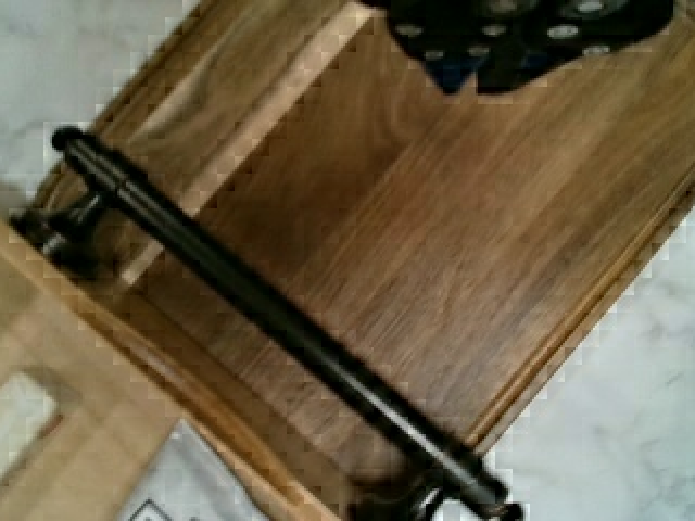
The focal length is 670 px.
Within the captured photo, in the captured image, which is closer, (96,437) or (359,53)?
(96,437)

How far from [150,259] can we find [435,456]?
0.211m

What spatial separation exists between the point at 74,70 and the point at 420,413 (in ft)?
1.047

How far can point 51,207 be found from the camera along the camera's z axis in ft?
1.344

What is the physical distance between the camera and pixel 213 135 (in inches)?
16.55

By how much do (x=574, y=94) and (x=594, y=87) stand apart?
0.040 ft

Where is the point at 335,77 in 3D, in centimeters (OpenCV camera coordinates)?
(-0.7, -11.5, 41.8)

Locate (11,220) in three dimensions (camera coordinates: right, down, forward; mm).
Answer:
(-165, -20, 328)

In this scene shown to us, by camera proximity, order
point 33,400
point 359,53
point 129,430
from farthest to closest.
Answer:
1. point 359,53
2. point 129,430
3. point 33,400

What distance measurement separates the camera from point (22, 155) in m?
0.440

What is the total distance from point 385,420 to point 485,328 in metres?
0.098

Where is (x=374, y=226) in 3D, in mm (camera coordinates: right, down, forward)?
(16, -20, 406)

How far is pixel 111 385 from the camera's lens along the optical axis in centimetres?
39.1

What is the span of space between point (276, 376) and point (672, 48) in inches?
12.22

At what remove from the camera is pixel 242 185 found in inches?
16.41

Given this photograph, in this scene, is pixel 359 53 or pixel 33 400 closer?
pixel 33 400

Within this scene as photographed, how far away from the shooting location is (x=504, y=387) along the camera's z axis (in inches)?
15.22

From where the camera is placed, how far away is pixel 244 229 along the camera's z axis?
0.414 metres

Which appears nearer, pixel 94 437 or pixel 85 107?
pixel 94 437

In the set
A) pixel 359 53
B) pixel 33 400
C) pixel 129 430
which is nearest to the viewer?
pixel 33 400

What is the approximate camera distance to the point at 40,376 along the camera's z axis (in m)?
0.394

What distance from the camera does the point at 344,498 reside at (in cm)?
33.8

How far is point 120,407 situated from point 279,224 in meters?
0.141
